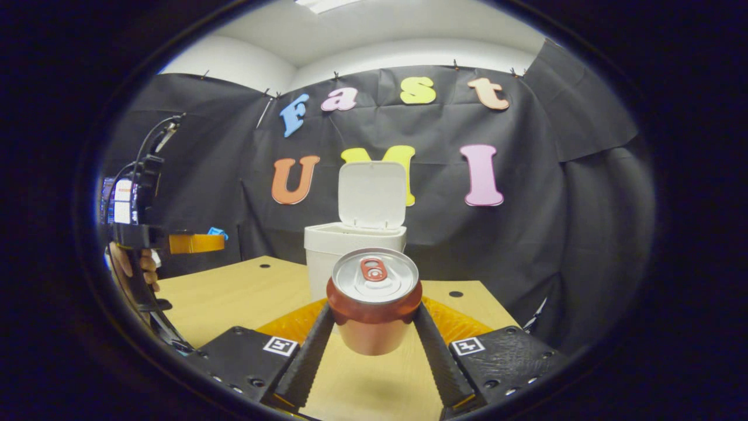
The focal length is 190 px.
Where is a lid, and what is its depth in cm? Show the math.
Position in the image: (370, 180)
Endpoints: (338, 194), (405, 194)
Size in the image = 405 - 338 = 67 px
Actual size ~ 19.3 cm
Depth = focal length * actual size / size in the image = 190 * 19.3 / 67 = 54.7 cm
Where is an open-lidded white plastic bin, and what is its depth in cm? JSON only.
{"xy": [370, 227], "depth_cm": 53.1}
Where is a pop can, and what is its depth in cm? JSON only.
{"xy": [375, 290], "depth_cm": 10.5}
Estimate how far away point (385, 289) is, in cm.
10.6
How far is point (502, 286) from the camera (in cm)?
64.4
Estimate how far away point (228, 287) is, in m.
0.50
